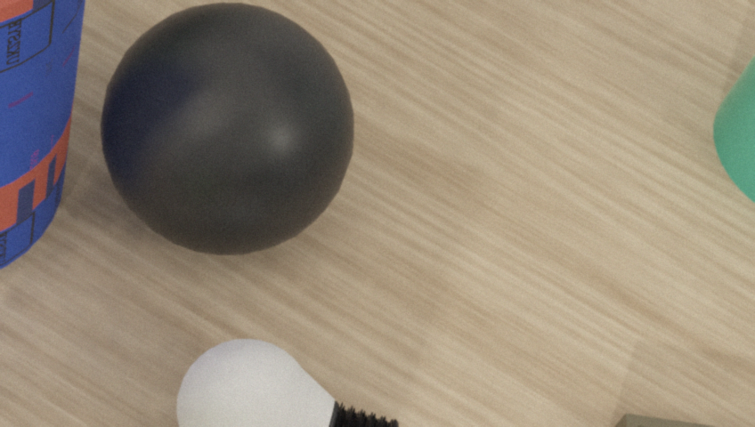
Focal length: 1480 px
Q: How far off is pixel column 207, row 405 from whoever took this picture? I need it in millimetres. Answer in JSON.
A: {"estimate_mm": 352}
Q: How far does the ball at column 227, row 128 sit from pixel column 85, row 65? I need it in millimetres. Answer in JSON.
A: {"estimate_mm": 94}
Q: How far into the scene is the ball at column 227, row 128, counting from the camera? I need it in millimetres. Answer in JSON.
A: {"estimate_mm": 360}
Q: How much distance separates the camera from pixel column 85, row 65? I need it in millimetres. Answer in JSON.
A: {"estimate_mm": 436}
